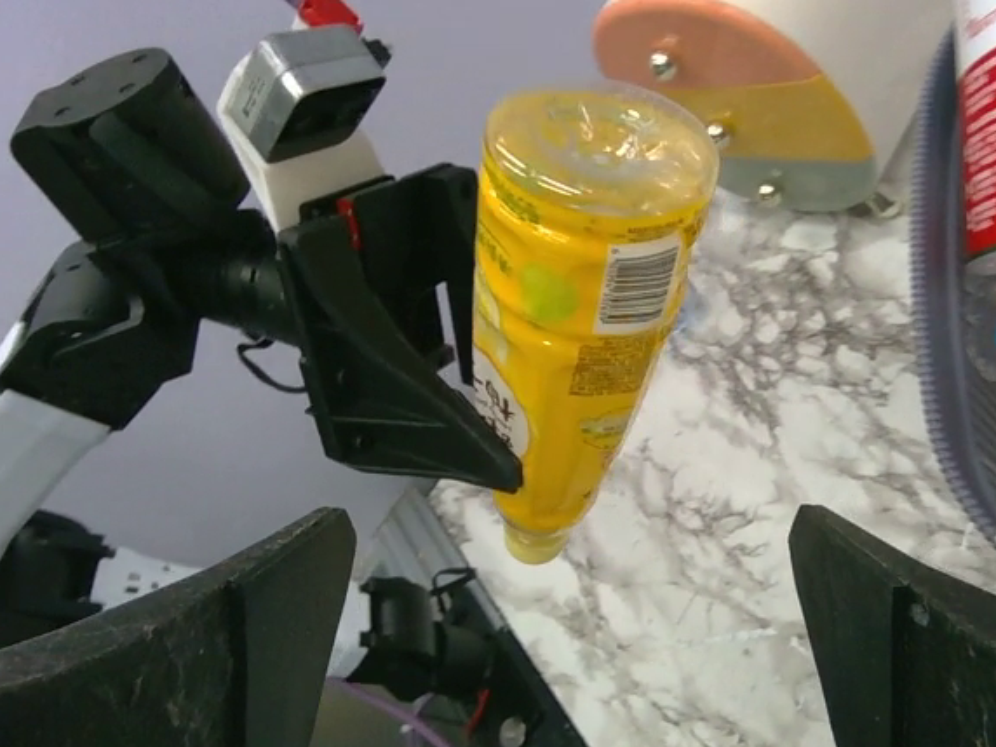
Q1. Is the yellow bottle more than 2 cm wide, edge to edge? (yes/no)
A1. Yes

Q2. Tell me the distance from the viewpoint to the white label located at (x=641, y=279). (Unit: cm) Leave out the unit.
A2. 21.6

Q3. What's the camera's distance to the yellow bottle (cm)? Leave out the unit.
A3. 20.5

